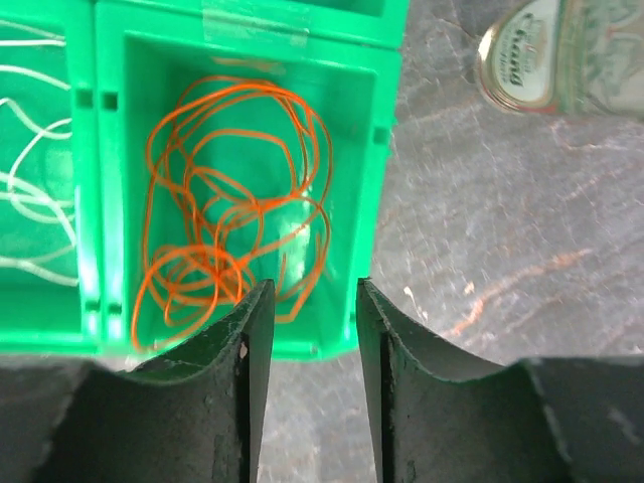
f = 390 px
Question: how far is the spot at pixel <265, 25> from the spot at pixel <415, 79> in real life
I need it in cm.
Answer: 12.3 centimetres

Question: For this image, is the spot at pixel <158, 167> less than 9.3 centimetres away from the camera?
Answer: no

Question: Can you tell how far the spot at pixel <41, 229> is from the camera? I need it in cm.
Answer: 23.1 centimetres

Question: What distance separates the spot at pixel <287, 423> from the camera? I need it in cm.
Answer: 30.4 centimetres

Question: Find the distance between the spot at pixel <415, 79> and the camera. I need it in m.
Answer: 0.244 metres

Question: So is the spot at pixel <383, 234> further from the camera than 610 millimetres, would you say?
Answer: no

